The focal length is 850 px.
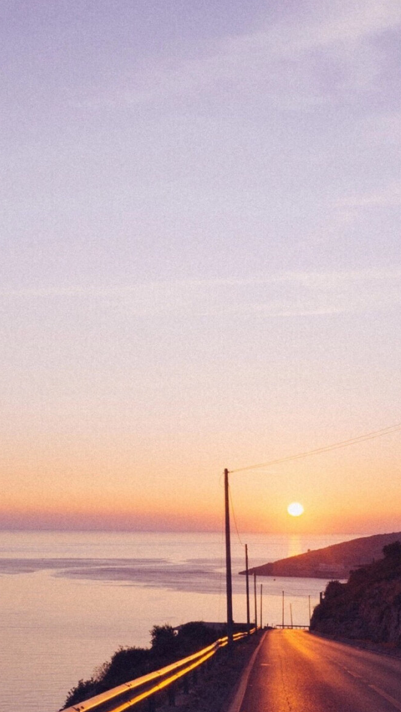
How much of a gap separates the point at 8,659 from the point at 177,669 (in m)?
63.7

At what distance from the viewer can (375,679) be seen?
22.4 m

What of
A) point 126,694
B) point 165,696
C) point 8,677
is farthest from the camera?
point 8,677

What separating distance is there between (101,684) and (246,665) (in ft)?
46.9

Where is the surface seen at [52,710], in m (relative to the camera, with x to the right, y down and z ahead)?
(-8.55, 20.45, 49.41)

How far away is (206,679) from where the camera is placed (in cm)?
2341

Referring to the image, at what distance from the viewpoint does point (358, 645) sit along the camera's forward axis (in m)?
49.0

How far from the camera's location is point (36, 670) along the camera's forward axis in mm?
68219

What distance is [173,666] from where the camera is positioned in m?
16.1

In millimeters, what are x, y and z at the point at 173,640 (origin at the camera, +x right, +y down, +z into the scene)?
(-2064, 21016, 63533)

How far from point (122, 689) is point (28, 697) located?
1928 inches

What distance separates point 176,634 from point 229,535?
35.4 m

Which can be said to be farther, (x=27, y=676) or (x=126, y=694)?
(x=27, y=676)

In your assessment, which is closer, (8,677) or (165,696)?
(165,696)

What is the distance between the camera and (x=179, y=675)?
54.2ft

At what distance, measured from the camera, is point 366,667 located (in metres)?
27.7

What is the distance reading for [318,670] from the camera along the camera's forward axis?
2561 cm

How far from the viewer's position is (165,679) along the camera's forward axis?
47.9 ft

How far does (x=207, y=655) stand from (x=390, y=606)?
37000 mm

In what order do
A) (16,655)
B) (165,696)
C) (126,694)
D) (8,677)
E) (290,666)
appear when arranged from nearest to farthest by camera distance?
(126,694)
(165,696)
(290,666)
(8,677)
(16,655)

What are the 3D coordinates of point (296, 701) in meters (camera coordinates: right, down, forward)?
(1.83, 6.68, 16.79)

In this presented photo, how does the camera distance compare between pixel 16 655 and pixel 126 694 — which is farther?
pixel 16 655

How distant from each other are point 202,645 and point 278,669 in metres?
27.3
